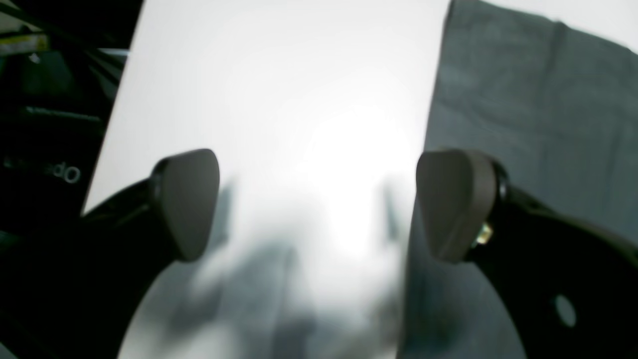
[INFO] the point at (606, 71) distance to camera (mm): 182
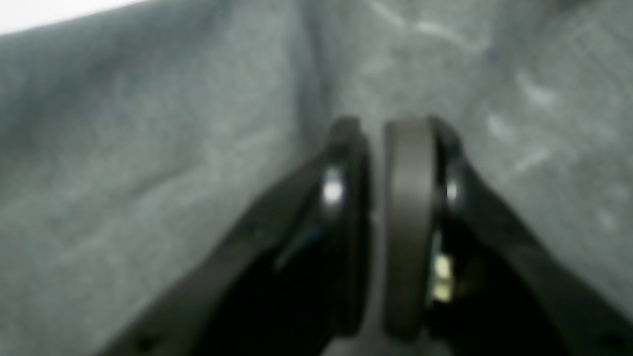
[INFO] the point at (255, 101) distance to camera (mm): 133
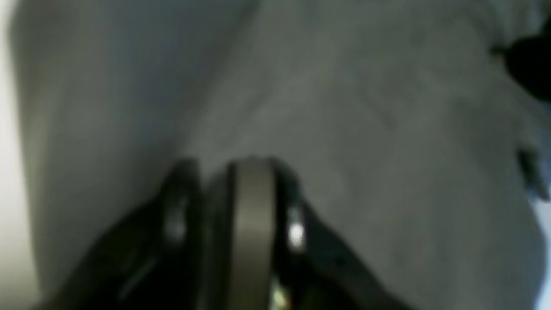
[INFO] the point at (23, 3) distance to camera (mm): 141
